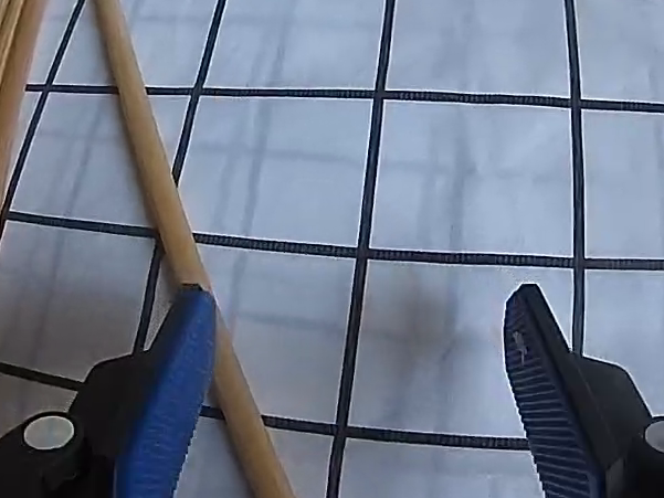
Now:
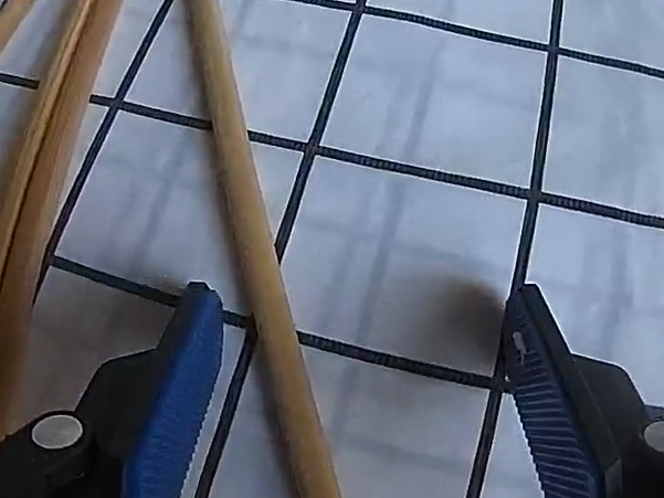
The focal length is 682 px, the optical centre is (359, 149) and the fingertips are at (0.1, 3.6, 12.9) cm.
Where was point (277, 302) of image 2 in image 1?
[177, 221]
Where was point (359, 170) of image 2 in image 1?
[235, 101]
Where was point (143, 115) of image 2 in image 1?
[67, 92]
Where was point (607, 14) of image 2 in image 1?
out of view
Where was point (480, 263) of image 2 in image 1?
[337, 157]
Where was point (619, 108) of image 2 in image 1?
[456, 14]
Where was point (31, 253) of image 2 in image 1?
out of view
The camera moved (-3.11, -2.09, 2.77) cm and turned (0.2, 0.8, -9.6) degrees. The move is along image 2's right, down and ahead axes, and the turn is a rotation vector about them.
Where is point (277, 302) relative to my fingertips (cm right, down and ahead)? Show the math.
Same point in image 1: (177, 221)
Lens distortion: small
Without the rotation = (177, 221) rotated by (-0.2, -0.8, 9.6) degrees = (157, 191)
Shift in x = 157 - 277 = -120 px
Pixels from centre = 157 - 359 = -202 px
Depth = (focal length · move right - pixels from centre · move ahead) / shift = (682 · (-3.11) - (-202) · 2.77) / (-120) = (-2121.02 - (-559.54)) / (-120) = -1561.48 / (-120) = 13.0 cm
Right of the camera = (x - centre x) · depth / focal length = (277 - 359) · 13.0 / 682 = -1.6 cm
Down from the camera = (y - centre y) · depth / focal length = (302 - 149) · 13.0 / 682 = 2.9 cm
Offset = (right, down, depth) - fingertips = (-1.6, 2.9, 13.0) - (0.1, 3.6, 12.9) = (-1.7, -0.7, 0.1) cm
Between the fingers? yes
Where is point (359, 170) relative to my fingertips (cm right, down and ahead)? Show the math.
Same point in image 1: (235, 101)
Lens distortion: small
Without the rotation = (235, 101) rotated by (-0.2, -0.8, 9.6) degrees = (235, 82)
Shift in x = 235 - 359 = -124 px
Pixels from centre = 235 - 359 = -124 px
Depth = (focal length · move right - pixels from centre · move ahead) / shift = (682 · (-3.11) - (-124) · 2.77) / (-124) = (-2121.02 - (-343.48)) / (-124) = -1777.54 / (-124) = 14.3 cm
Right of the camera = (x - centre x) · depth / focal length = (359 - 359) · 14.3 / 682 = 0.0 cm
Down from the camera = (y - centre y) · depth / focal length = (170 - 149) · 14.3 / 682 = 0.4 cm
Offset = (right, down, depth) - fingertips = (0.0, 0.4, 14.3) - (0.1, 3.6, 12.9) = (-0.1, -3.2, 1.4) cm
Between the fingers? no
